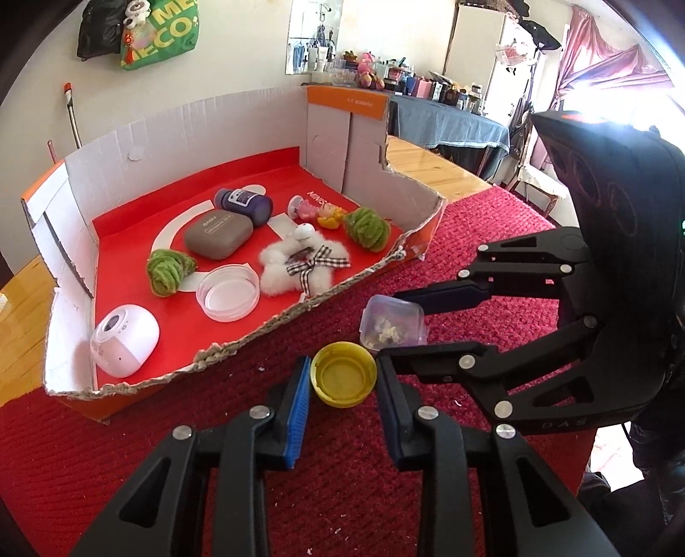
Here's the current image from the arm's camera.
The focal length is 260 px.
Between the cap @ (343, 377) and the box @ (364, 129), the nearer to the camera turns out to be the cap.
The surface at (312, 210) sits 20.9 cm from the camera.
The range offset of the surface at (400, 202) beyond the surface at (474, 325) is 3.8 cm.
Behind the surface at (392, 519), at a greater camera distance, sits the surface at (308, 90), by 13.4 cm.
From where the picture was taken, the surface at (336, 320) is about 16.1 cm away.
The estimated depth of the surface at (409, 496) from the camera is 9.8 cm.
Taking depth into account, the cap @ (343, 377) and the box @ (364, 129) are 20.5 cm apart.
